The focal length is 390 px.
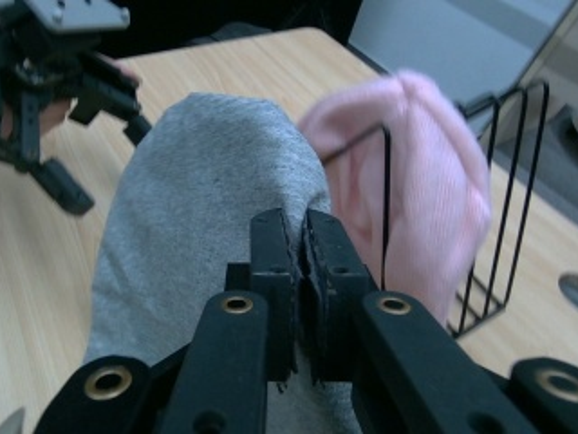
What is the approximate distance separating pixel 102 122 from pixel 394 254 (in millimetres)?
369

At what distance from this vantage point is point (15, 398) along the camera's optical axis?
247mm

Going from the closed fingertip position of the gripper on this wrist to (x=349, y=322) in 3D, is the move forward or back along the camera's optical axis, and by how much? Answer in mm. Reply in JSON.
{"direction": "back", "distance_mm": 36}

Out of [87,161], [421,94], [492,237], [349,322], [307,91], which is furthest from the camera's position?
[307,91]

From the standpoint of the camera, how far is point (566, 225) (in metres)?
0.470

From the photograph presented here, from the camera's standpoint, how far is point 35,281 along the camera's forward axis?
301 millimetres

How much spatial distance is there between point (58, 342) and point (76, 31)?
0.214m

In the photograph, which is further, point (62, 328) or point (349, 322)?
point (62, 328)

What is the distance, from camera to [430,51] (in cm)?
153.2

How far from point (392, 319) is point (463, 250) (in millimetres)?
179

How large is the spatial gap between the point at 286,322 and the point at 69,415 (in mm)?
41

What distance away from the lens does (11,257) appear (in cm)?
31.0

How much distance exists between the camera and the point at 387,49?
1.684 metres

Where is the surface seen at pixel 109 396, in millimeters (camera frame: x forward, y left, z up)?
(51, 24, -24)

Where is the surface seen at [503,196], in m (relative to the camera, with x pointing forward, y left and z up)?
(0.482, -0.252, 0.025)

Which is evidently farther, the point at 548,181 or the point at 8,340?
the point at 548,181

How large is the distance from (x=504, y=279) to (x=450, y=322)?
0.090 meters

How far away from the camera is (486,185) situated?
229mm

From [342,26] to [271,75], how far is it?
108.9 cm

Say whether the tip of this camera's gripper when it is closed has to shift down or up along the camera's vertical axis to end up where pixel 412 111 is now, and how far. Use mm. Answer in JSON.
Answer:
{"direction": "up", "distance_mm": 62}

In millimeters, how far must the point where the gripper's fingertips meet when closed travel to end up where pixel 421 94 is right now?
139

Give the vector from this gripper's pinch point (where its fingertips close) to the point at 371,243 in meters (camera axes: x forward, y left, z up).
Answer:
(0.139, -0.051, -0.010)

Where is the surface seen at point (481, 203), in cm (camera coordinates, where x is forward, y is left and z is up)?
(22.5, -10.6, 0.8)

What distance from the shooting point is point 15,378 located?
25.5cm

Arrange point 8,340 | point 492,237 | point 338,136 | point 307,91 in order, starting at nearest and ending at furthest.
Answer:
1. point 338,136
2. point 8,340
3. point 492,237
4. point 307,91

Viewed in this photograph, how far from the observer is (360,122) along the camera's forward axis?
230 mm
